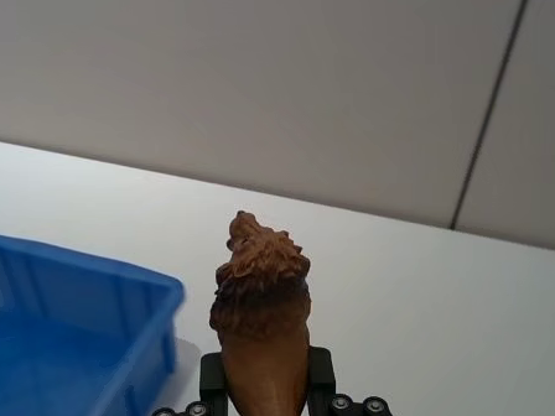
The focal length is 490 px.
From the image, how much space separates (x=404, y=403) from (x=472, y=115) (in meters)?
0.263

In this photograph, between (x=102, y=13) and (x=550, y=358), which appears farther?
(x=102, y=13)

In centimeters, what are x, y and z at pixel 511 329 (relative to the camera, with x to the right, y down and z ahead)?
(18.8, 9.9, 39.5)

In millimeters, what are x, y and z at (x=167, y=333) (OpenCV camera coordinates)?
(-72, 83, 312)

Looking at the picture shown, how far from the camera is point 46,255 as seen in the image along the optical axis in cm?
33.4

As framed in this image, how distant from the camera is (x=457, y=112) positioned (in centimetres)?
45.5

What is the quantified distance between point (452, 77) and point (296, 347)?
357 mm

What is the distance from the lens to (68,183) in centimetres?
54.9

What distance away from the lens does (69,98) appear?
0.571 metres

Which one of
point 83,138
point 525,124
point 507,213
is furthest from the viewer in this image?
point 83,138

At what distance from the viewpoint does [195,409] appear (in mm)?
142

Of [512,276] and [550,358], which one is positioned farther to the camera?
[512,276]

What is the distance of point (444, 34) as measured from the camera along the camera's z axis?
426 mm

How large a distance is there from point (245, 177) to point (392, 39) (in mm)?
212

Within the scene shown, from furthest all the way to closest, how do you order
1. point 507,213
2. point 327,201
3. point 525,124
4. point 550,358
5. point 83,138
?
point 83,138 → point 327,201 → point 507,213 → point 525,124 → point 550,358

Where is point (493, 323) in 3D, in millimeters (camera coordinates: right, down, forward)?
(176, 95, 399)

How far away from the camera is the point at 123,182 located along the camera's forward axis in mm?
557

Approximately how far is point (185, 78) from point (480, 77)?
0.930 ft

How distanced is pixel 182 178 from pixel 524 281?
368 mm

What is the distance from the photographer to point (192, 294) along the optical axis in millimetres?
410

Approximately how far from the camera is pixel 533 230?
0.490 m

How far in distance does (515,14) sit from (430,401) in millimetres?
306

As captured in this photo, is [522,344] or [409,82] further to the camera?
[409,82]
